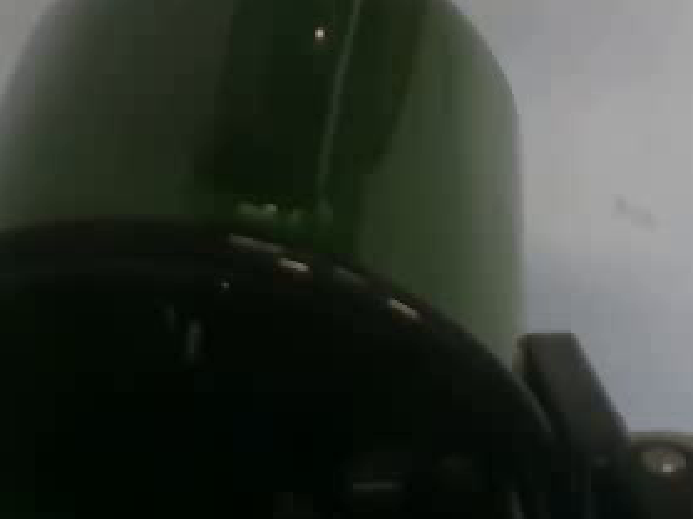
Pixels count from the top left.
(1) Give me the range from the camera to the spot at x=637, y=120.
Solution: The spot at x=637, y=120 sits about 0.291 metres away.
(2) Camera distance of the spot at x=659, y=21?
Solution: Its depth is about 0.286 metres.
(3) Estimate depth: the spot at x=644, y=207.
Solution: Somewhere near 0.296 metres.
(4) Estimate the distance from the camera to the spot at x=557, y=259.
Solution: Close to 0.302 metres.
